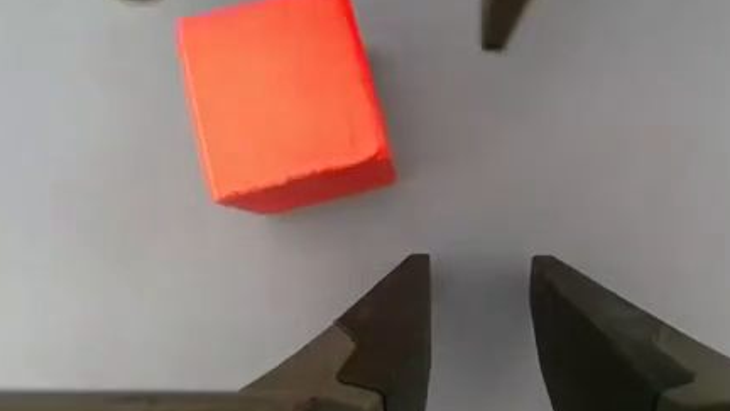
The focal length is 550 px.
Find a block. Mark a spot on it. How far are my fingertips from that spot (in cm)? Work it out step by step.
Where the fingertips would meet: pixel (483, 286), depth ≈ 11.0 cm
Block: pixel (289, 129), depth ≈ 9.1 cm
Ahead = object depth − fingertip depth = 9.1 − 11.0 = -1.9 cm
Right of the fingertips ≈ -3.4 cm
Down from the fingertips ≈ -2.9 cm
Straight-line distance = √(ahead² + right² + down²) = √((-1.9)² + (-3.4)² + (-2.9)²) = 4.9 cm
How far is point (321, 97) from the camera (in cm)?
9.1
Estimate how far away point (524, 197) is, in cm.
12.2
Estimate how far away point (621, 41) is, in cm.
12.8
